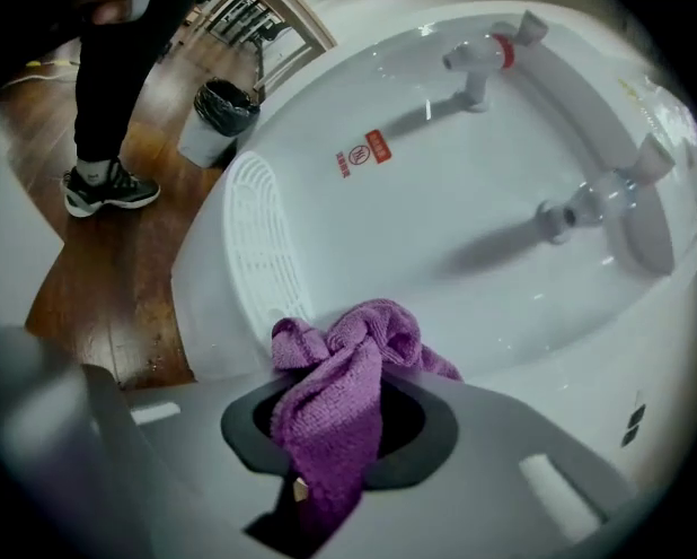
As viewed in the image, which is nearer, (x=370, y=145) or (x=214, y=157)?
(x=370, y=145)

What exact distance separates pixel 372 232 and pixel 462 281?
6.8 cm

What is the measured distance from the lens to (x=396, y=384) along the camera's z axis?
0.073 m

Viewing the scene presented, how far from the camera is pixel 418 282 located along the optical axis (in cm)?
10.6

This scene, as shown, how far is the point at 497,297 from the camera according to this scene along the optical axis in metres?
0.084

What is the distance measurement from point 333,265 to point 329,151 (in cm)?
10.3

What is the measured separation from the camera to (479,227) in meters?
0.089

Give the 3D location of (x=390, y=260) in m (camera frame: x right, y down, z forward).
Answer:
(0.029, -0.013, 0.114)

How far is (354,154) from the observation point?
120mm

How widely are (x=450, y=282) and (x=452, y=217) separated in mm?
42

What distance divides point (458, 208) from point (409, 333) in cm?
8.5

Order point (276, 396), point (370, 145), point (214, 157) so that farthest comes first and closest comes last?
point (214, 157) → point (370, 145) → point (276, 396)

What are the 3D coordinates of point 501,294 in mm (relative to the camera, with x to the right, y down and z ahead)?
(92, 9, 84)

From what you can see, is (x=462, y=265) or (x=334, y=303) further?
(x=334, y=303)

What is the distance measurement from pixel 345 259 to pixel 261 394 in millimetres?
100

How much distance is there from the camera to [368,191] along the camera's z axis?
0.387 feet

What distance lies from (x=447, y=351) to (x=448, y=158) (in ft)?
0.418

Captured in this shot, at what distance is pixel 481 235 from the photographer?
89 millimetres

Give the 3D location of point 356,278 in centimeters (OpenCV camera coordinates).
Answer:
(0.6, -0.1, 12.5)

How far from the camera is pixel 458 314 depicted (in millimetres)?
95

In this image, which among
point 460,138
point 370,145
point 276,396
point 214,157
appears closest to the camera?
point 276,396

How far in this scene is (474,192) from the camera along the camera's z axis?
8.8 cm

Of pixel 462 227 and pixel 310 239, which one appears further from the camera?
pixel 310 239
